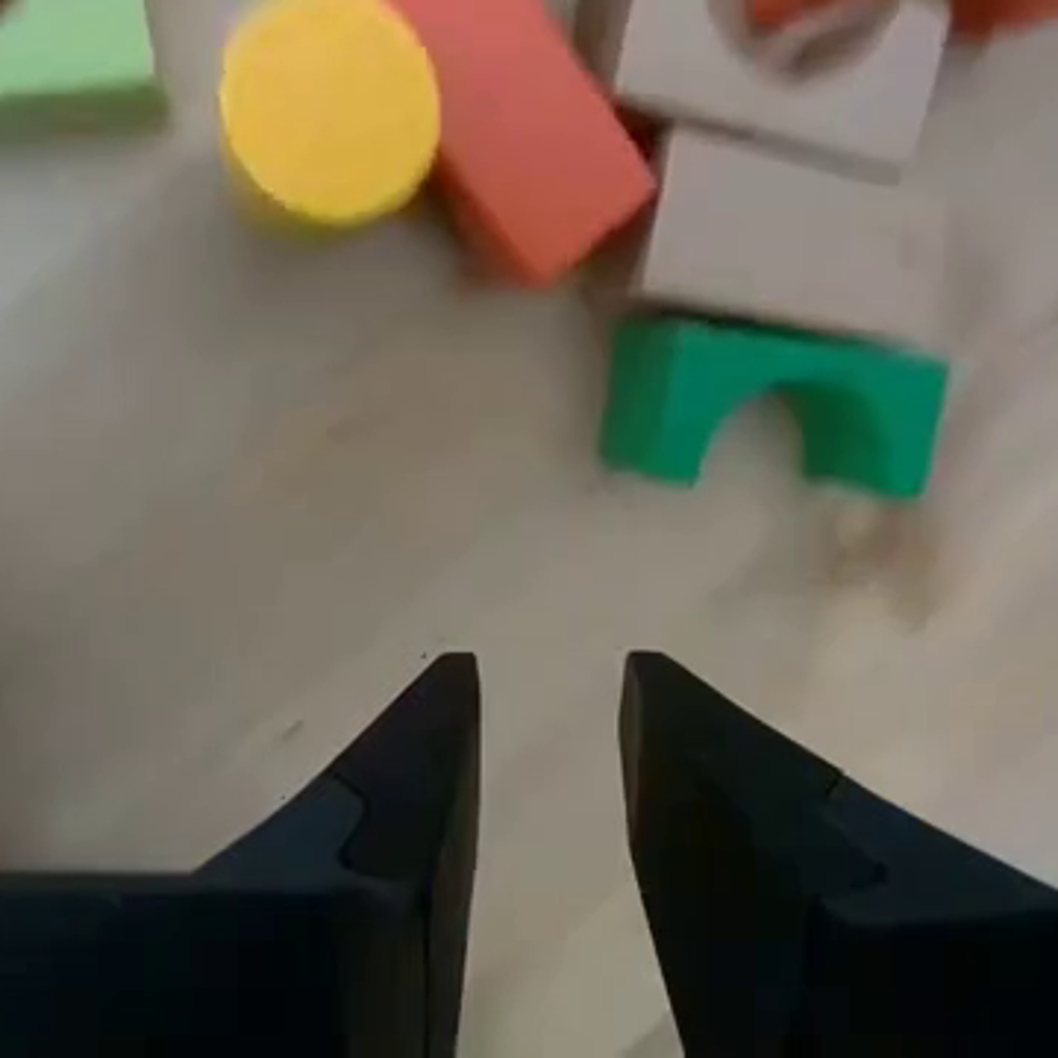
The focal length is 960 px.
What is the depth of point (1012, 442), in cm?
23.1
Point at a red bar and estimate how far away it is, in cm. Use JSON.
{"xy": [512, 133], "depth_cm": 15.9}
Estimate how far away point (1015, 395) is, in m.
0.23
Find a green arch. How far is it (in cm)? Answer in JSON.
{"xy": [862, 415], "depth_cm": 19.0}
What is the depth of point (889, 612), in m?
0.24
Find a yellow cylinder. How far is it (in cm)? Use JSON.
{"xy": [330, 110], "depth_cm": 12.4}
